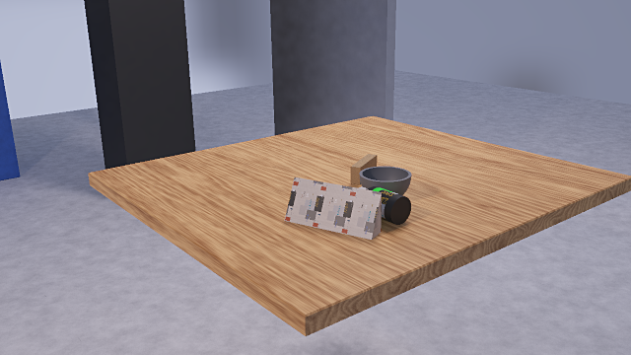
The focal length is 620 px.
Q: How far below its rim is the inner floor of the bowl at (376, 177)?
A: 1.6 inches
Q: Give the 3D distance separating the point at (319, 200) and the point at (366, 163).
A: 9.3 inches
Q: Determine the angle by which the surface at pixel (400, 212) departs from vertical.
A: 0°
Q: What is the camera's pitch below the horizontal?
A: 18°
